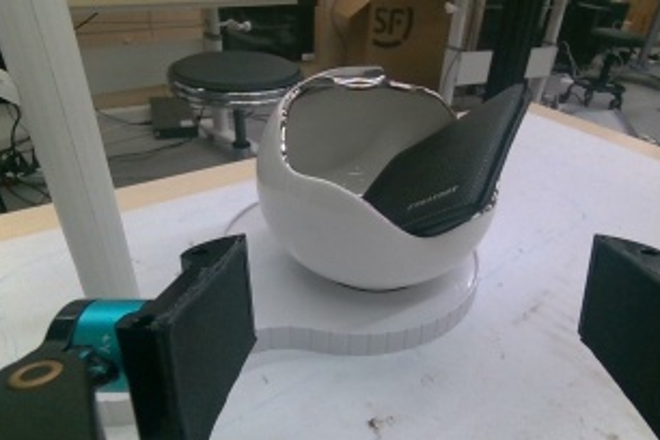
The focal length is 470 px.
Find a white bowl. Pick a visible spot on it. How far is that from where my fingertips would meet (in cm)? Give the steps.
Where the fingertips would meet: at (415, 289), depth ≈ 11.4 cm
White bowl: at (328, 216), depth ≈ 21.7 cm
Forward = object depth - fingertip depth = 21.7 - 11.4 = 10.3 cm
Right of the fingertips ≈ -3.1 cm
Down from the fingertips ≈ -2.7 cm
Straight-line distance = √(forward² + right² + down²) = √(10.3² + (-3.1)² + (-2.7)²) = 11.1 cm
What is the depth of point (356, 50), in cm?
258.0
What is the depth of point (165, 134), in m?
1.980
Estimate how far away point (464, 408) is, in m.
0.227
